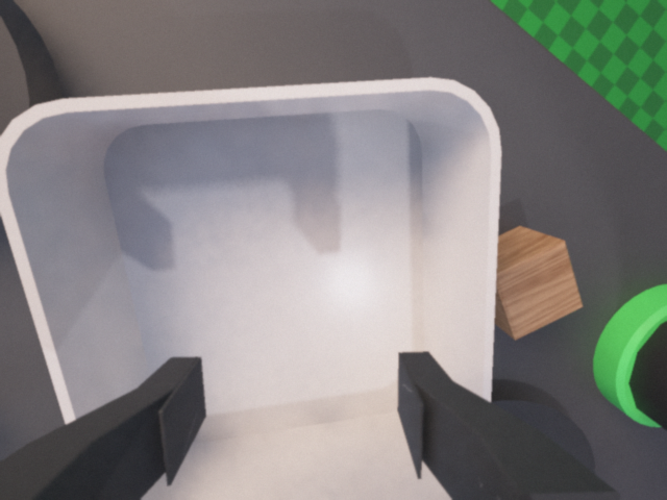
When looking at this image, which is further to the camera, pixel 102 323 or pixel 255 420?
pixel 255 420

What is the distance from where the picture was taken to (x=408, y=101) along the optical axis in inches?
5.90

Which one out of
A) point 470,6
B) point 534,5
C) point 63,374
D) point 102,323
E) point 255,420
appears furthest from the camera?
point 534,5

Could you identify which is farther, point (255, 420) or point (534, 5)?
point (534, 5)

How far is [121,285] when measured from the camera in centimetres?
17.9

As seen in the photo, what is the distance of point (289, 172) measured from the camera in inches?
7.26

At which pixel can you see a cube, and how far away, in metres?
(533, 281), 0.179 metres

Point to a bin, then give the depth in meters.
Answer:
(264,267), 0.195 meters

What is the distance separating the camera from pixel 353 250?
199 millimetres

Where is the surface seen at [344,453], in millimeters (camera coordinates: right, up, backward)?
(6, -106, -201)

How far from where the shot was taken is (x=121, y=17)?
162mm

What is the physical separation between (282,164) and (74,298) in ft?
0.33

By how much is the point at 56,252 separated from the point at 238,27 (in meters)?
0.12

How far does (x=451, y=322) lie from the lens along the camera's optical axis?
0.580 feet

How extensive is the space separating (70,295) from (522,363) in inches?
9.35

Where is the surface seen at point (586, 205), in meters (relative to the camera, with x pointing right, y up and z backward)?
(0.141, 0.025, -0.215)

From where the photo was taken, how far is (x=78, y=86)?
6.54 inches

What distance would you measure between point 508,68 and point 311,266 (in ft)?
0.45

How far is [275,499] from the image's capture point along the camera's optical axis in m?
0.18
